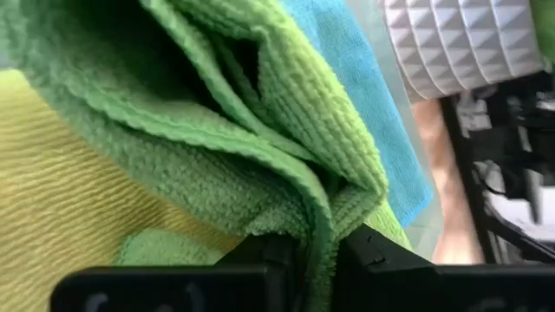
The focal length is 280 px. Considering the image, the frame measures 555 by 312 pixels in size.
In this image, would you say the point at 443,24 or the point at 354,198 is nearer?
the point at 354,198

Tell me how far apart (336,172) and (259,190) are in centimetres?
2.2

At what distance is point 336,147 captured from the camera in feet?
0.239

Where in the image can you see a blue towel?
[364, 78]

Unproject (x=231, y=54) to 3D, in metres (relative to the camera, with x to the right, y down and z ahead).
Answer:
(-0.013, -0.028, 0.075)

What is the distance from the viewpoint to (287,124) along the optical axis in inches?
2.92

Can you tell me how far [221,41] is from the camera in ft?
0.240

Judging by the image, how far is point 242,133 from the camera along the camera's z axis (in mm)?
74

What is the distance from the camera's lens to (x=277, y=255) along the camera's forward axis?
0.062 m

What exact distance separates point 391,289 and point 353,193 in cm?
3.4

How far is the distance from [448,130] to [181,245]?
48.0 cm

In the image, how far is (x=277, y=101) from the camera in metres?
0.072

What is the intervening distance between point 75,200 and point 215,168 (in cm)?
5.3

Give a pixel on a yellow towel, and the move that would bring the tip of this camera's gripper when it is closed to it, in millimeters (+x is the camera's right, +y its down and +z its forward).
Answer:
(60, 216), offset (-81, -1, -21)

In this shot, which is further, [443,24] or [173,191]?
[443,24]

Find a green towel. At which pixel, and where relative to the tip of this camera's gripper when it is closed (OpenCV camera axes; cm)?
(259,130), offset (-1.5, -2.7, -3.5)

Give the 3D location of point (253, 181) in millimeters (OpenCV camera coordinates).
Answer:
(-7, 6, 79)

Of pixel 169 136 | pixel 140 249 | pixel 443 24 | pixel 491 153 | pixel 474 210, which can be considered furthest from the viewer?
pixel 474 210

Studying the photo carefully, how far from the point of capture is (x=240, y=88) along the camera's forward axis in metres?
0.077

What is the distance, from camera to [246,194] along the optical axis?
79 mm
